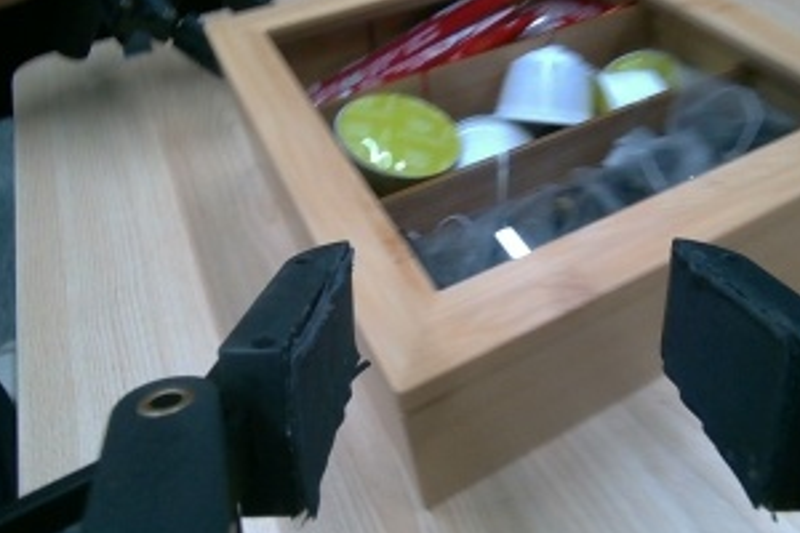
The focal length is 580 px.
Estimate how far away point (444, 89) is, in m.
0.277
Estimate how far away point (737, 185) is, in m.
0.196
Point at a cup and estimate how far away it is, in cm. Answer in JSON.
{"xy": [550, 78], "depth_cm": 26.3}
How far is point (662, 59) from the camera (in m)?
0.293
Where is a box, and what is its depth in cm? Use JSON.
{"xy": [505, 353], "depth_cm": 16.0}
